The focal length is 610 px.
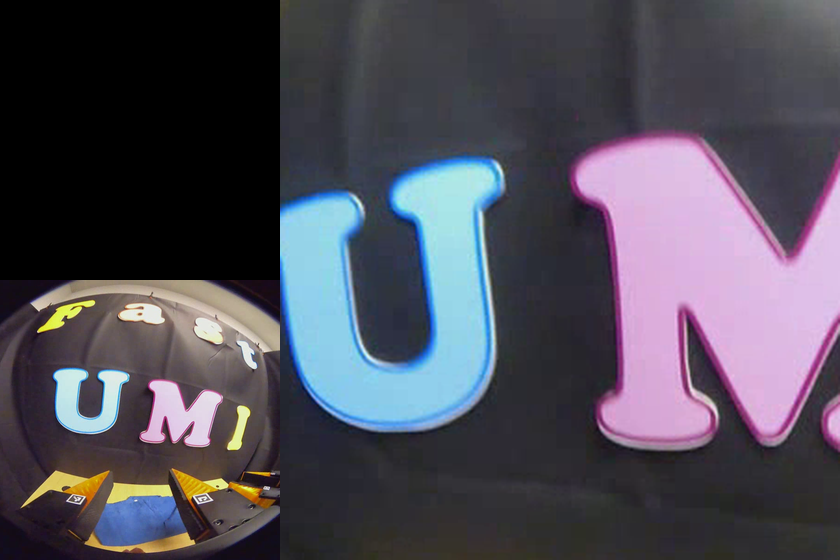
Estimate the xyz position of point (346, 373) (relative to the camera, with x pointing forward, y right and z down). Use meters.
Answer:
(0.663, -0.254, 0.111)

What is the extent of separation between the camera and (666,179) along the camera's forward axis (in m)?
0.519

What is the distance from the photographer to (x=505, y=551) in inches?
24.17

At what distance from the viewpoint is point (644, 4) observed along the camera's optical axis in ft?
1.826

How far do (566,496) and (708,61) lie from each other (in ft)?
1.673

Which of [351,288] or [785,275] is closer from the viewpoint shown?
[785,275]

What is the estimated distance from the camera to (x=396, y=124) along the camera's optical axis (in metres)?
0.645

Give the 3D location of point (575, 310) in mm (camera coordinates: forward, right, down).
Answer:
(560, 15, 32)

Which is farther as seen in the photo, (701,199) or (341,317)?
(341,317)

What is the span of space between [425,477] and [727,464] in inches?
14.00

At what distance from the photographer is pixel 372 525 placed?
0.698 m

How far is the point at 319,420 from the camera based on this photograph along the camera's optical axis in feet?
2.320

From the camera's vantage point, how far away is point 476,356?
1.982ft

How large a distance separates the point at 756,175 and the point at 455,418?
0.411 m

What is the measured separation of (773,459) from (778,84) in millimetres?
387

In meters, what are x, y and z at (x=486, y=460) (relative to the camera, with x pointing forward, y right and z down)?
(0.610, -0.083, 0.216)

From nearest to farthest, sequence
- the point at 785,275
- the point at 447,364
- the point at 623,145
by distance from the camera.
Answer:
the point at 785,275, the point at 623,145, the point at 447,364

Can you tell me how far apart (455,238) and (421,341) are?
5.09 inches

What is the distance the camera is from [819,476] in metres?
0.455

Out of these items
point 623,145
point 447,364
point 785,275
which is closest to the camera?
point 785,275

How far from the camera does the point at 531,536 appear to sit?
0.596 metres

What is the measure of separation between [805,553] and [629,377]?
25.5 cm

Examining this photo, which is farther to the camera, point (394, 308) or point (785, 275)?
point (394, 308)
